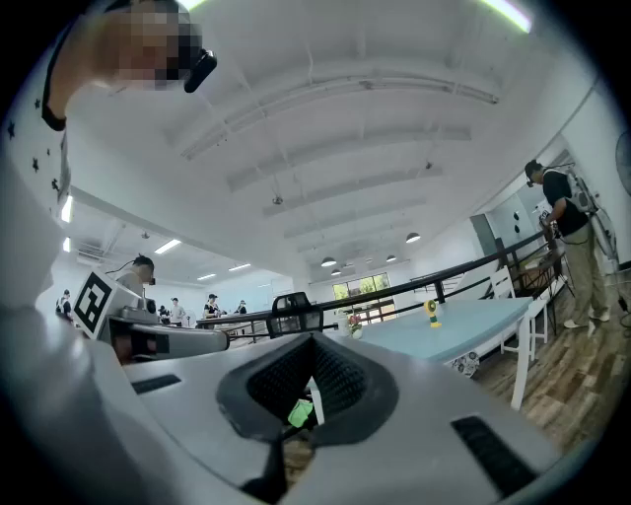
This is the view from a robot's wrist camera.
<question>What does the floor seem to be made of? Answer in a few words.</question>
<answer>Wood or wood-look planks</answer>
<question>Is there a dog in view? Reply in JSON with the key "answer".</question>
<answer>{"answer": "no"}</answer>
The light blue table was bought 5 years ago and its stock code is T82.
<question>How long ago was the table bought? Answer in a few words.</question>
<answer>5 years ago</answer>
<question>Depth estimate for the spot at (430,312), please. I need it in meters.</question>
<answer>0.67m</answer>
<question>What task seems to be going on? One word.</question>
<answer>Grasping</answer>
